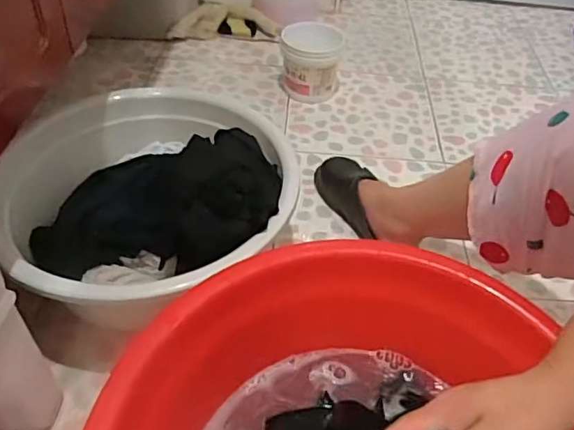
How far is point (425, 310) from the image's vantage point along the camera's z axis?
2.042 ft

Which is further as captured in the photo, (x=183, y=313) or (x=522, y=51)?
(x=522, y=51)

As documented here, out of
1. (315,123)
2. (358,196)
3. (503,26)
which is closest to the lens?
(358,196)

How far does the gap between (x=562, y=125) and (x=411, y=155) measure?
50.7 centimetres

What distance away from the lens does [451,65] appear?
1.227 meters

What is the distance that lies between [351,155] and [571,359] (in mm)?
702

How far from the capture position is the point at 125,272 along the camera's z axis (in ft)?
2.374

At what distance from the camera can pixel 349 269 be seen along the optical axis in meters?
0.616

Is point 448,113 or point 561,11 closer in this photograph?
point 448,113

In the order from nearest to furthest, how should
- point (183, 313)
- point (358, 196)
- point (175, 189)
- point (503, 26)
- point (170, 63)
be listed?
1. point (183, 313)
2. point (175, 189)
3. point (358, 196)
4. point (170, 63)
5. point (503, 26)

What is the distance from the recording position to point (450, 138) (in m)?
1.046

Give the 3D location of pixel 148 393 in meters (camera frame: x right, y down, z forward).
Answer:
(-0.129, 0.167, 0.519)

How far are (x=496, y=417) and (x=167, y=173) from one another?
50.2cm

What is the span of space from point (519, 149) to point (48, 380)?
57.2 centimetres

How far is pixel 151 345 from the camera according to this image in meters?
0.528

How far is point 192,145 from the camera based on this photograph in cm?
73.5

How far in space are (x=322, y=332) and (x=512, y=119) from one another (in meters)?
0.697

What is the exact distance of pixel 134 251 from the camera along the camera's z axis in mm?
716

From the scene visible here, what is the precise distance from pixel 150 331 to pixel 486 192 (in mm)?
384

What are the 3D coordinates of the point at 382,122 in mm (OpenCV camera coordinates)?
(194, -189, 1072)

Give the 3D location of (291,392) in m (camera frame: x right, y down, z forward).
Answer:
(0.006, 0.203, 0.626)

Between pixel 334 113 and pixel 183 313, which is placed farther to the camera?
pixel 334 113

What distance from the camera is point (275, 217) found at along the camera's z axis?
0.647 meters
